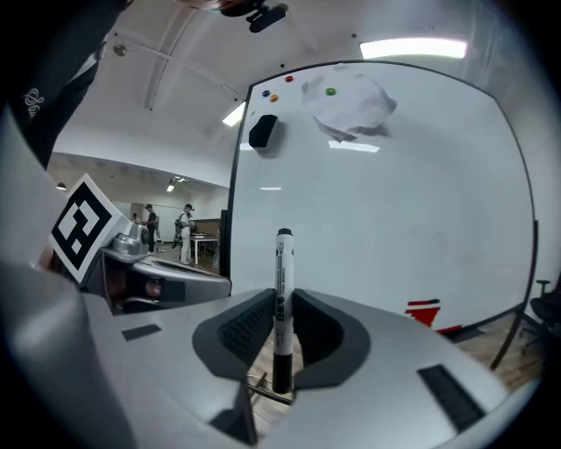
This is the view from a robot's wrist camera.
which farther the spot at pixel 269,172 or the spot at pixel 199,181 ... spot at pixel 199,181
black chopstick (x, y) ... not visible
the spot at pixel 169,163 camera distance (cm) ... 205.2
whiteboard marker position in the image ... 284,271
